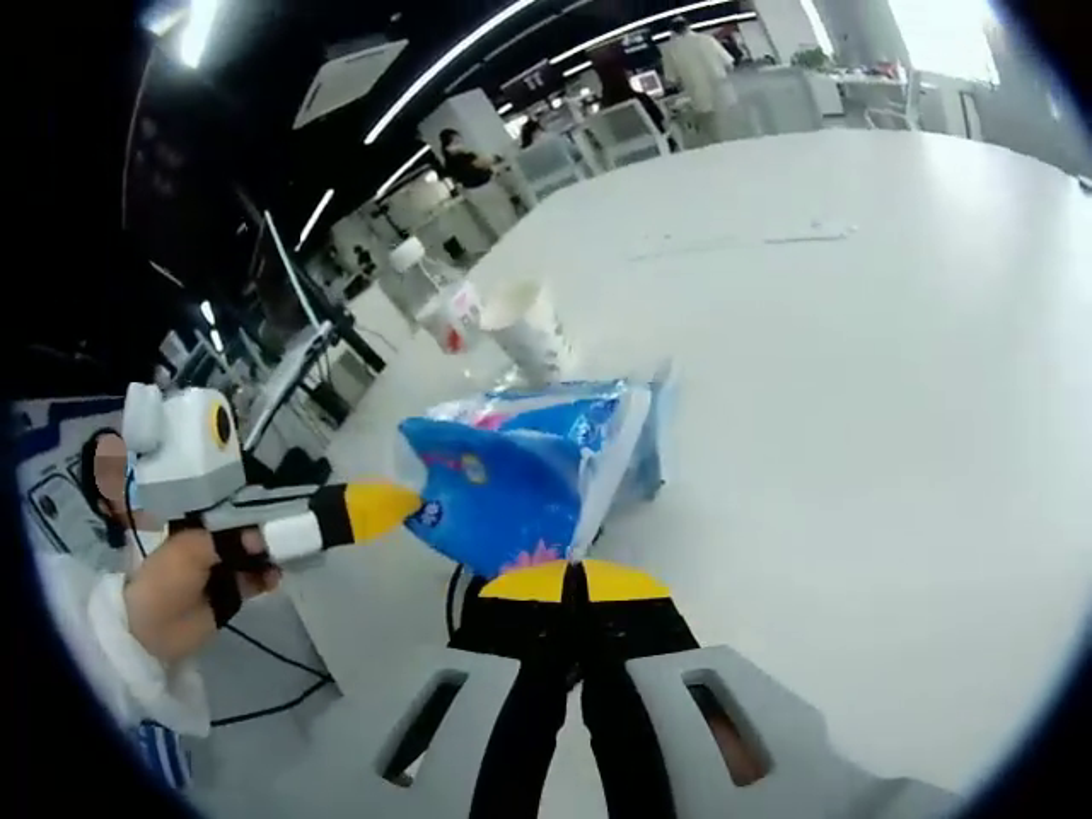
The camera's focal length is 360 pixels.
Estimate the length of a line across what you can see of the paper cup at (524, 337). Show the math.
True size ~ 5.5 cm
Edges: (502, 349), (558, 321)
Size in the image = sqrt((558 - 502)**2 + (349 - 321)**2) = 63 px
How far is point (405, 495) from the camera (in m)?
0.19
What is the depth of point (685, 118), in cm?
200.9
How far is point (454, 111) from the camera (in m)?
3.24
